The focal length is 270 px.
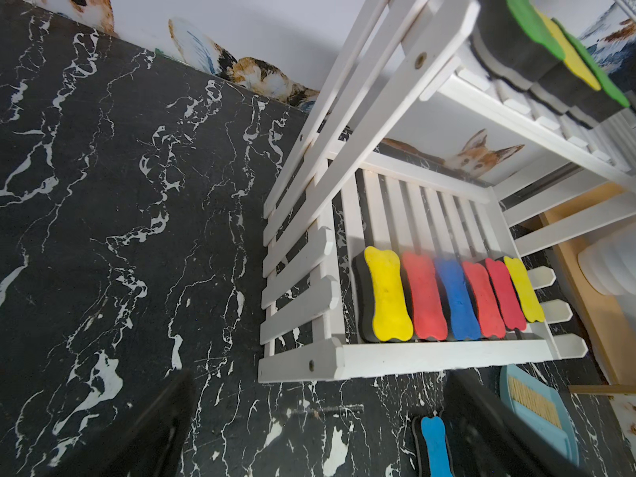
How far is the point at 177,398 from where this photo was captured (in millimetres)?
90

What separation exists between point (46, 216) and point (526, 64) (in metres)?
0.395

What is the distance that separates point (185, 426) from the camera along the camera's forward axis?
96 mm

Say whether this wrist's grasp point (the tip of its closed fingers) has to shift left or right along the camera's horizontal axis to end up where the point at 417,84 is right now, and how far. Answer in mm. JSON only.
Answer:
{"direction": "right", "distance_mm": 44}

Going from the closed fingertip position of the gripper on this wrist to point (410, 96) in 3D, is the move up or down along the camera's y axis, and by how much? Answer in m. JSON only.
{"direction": "up", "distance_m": 0.112}

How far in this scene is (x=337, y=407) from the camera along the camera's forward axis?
308 mm

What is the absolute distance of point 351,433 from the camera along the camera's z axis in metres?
0.303

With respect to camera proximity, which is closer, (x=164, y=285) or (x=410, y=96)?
(x=410, y=96)

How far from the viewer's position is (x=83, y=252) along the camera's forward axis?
0.869 feet

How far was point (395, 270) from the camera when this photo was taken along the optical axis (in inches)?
8.80

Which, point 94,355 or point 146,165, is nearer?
point 94,355

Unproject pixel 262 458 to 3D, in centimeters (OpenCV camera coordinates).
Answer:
(-5.3, 19.7, 26.1)

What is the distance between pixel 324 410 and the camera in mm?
301

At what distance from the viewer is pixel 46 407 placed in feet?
0.705

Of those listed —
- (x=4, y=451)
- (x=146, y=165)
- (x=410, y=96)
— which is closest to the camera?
(x=410, y=96)

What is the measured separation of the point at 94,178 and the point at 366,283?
31.2cm

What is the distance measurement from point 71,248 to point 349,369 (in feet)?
0.929

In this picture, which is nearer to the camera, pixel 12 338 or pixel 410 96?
pixel 410 96

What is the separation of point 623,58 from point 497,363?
22.83 inches

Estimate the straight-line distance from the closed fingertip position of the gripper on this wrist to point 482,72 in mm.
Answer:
148

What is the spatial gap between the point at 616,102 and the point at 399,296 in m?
0.175

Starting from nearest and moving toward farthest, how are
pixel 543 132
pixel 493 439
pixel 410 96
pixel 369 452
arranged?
pixel 493 439 < pixel 410 96 < pixel 543 132 < pixel 369 452

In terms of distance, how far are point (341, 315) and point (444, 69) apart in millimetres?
147

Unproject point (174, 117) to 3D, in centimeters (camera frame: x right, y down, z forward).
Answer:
(-19.9, -15.7, 36.8)

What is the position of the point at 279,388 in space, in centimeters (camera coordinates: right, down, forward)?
(-4.1, 15.0, 29.1)

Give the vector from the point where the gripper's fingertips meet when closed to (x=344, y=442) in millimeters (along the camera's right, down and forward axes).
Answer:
(27, 161, 200)

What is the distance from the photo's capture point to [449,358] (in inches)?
8.76
